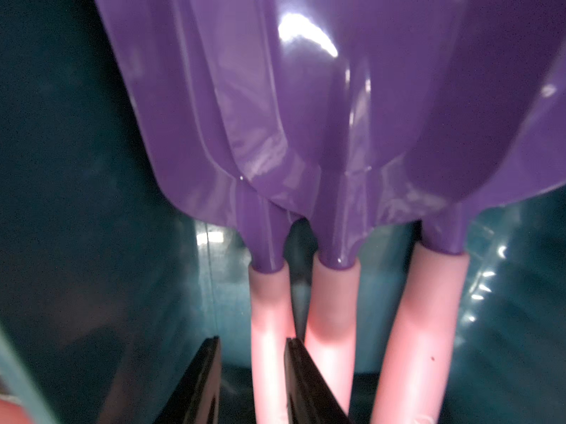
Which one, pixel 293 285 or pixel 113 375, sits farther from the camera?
pixel 293 285

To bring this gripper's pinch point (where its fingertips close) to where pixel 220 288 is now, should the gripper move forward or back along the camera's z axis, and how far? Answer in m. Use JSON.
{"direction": "forward", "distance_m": 0.019}

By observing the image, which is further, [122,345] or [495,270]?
[495,270]

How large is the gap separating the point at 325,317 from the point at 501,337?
0.277 feet

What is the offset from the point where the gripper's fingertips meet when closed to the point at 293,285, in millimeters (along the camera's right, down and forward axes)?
(14, -19, 19)

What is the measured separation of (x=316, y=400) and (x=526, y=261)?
0.104 meters

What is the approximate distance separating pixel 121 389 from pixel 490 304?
152mm

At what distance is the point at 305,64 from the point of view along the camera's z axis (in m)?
0.060

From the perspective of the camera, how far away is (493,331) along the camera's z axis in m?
0.120

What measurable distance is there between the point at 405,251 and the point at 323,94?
77mm

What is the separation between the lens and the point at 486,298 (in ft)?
0.392

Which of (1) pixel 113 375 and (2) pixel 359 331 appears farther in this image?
(2) pixel 359 331

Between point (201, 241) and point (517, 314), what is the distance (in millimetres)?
138

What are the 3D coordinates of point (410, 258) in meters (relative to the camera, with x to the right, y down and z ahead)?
(0.056, 0.019, 0.112)

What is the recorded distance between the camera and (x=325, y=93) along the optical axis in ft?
0.207

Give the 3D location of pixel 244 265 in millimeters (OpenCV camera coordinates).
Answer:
(-18, 23, 108)

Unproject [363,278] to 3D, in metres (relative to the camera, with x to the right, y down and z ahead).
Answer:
(0.037, 0.029, 0.116)

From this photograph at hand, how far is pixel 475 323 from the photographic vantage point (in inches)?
4.90

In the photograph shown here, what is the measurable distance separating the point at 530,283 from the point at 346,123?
10.5cm

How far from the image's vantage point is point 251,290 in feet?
0.300

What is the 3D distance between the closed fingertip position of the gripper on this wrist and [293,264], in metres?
0.036

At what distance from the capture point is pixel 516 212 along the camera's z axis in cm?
10.4

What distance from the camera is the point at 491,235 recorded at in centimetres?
10.9

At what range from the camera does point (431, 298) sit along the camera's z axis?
0.098m

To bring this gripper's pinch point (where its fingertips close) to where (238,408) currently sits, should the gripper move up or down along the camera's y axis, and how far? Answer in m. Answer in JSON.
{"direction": "down", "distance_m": 0.058}
